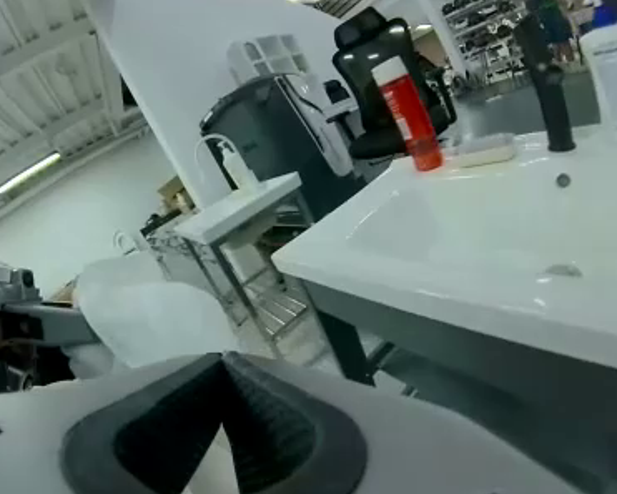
From where this photo was taken, how far away is the spot at <103, 47>?
A) 4.6 feet
B) 10.0 feet
=> A
Of the spot at <30, 225> and the spot at <376, 87>, which lies nearer to the camera?
A) the spot at <30, 225>
B) the spot at <376, 87>
=> B
Please tell me the depth of the spot at <190, 230> as seen from the camera.
A) 0.6 feet
B) 1.8 feet
C) 1.0 feet
D) 3.3 feet
=> D
How much more distant from the viewpoint is the spot at <4, 177> than the spot at <165, 138>?
A) 3.2 feet
B) 1.5 feet
=> B
I'm checking: the spot at <190, 260> further than 4 feet from the camera?
A) No
B) Yes
=> B
